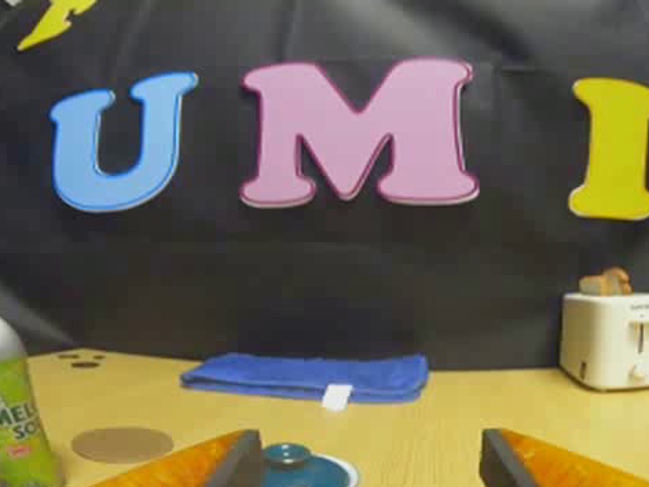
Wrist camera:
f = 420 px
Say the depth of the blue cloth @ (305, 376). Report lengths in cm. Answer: 49.1 cm
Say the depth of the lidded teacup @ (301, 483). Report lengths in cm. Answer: 18.5 cm
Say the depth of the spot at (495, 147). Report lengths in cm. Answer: 57.7 cm
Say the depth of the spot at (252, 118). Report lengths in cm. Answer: 61.7 cm
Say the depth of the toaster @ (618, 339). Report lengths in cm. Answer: 41.8 cm
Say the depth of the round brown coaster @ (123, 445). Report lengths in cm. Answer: 28.4 cm
